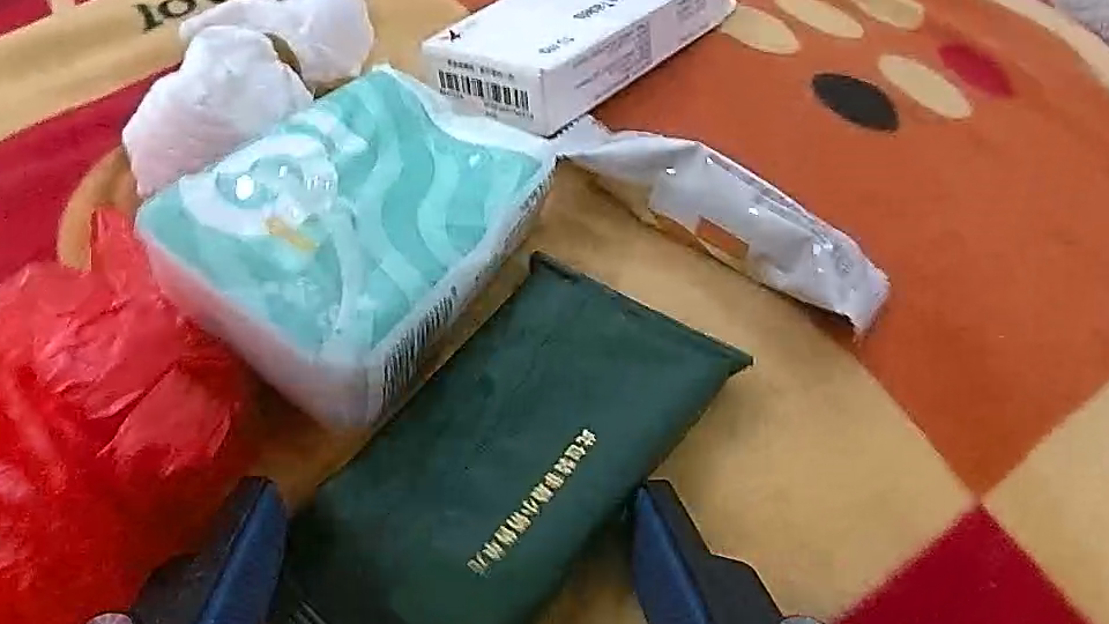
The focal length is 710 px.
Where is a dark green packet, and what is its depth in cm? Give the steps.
Position in the image: (498, 507)
Endpoints: (393, 417), (584, 558)
Span in the image = √((584 − 393)² + (558 − 417)²) = 237 px
Actual span ≈ 4.2 cm
Depth = focal length × actual span / span in the image = 710 × 4.2 / 237 = 12.6 cm
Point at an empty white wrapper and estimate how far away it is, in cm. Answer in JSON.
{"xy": [741, 218], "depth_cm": 14.8}
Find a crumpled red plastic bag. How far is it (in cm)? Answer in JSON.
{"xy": [35, 450], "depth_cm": 8.3}
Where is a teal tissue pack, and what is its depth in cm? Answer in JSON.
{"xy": [347, 242], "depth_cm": 12.4}
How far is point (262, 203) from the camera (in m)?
0.121
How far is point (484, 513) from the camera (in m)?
0.116
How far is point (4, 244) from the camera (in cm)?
17.5
